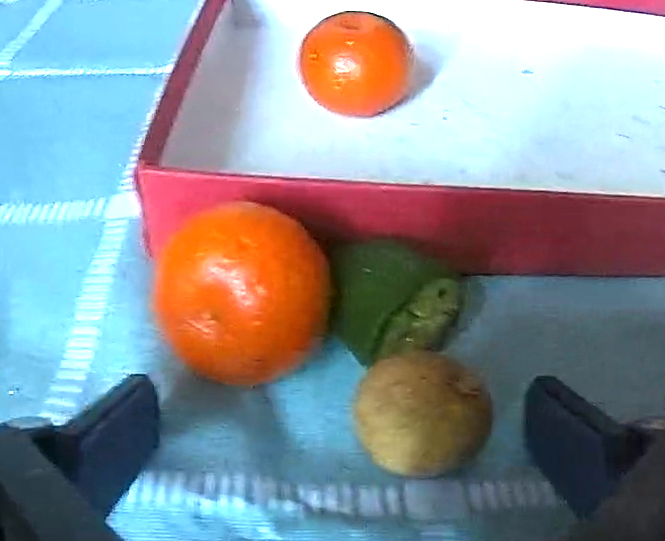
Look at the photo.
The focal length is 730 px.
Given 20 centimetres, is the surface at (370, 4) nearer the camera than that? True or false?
false

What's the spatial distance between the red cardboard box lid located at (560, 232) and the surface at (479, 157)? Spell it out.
seven centimetres

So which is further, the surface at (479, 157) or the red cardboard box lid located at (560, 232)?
the surface at (479, 157)

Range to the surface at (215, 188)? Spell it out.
nineteen centimetres

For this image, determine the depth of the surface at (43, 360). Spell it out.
eighteen centimetres

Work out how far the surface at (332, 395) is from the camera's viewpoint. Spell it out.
eighteen centimetres

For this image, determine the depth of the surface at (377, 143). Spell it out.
twenty-six centimetres

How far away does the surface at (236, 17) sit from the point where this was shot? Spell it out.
thirty-four centimetres

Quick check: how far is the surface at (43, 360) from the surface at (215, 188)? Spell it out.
seven centimetres

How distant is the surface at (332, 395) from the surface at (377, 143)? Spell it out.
eleven centimetres

